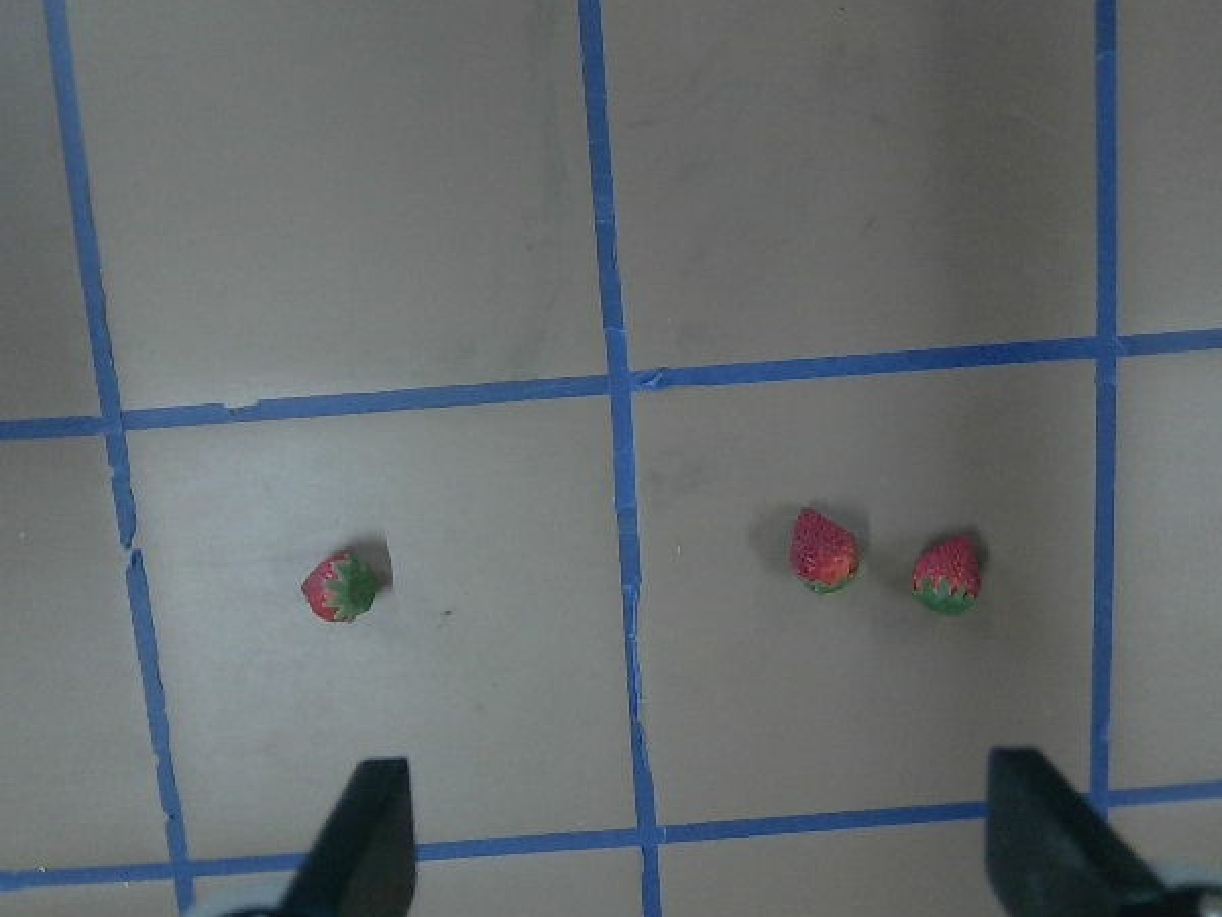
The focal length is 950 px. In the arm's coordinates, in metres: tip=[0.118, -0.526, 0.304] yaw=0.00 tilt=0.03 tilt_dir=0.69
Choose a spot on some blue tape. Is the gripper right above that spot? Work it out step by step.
Blue tape: at (603, 141)
Where the gripper would land: (640, 498)
Offset right in the picture ≈ -0.013 m
Offset up in the picture ≈ 0.169 m
Picture right, in the arm's axes = (cos(yaw), sin(yaw)) = (cos(0.00), sin(0.00)) = (1.000, 0.000)
Picture up, in the arm's axes = (-sin(yaw), cos(yaw)) = (0.000, 1.000)
Move = offset right · picture right + offset up · picture up = -0.013 · (1.000, 0.000) + 0.169 · (0.000, 1.000) = (-0.013, 0.169) m
Goal = tip + move = (0.118, -0.526) + (-0.013, 0.169) = (0.105, -0.357) m
Length of the move = √((-0.013)² + 0.169²) = 0.169 m
Lined up (within 0.02 m)? 0.169 ≥ 0.02, so no
